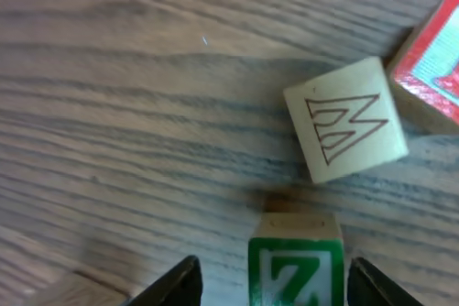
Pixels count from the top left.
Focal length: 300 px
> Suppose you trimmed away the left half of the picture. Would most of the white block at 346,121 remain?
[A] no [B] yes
[B] yes
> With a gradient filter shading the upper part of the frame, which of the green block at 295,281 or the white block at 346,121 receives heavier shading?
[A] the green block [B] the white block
[B] the white block
